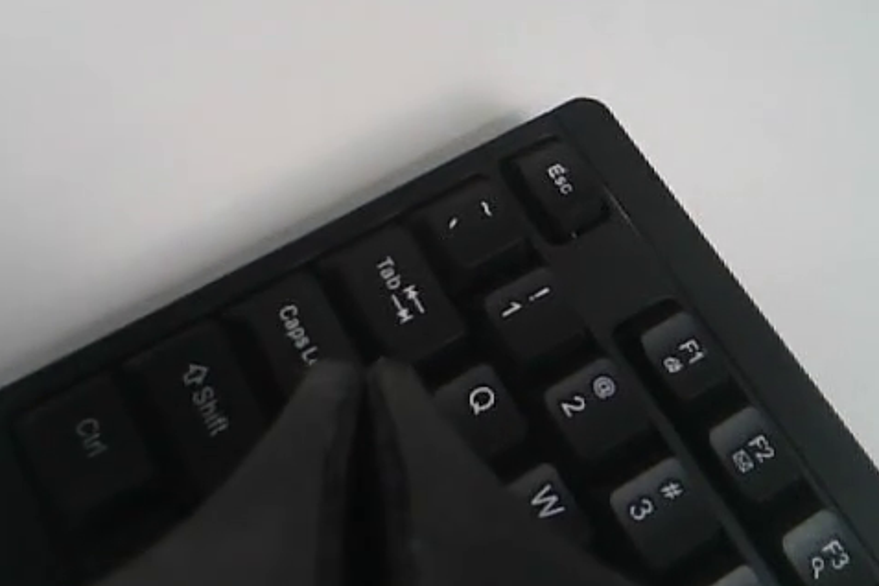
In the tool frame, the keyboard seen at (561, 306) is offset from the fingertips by 37 mm right, 3 mm up and 45 mm forward.
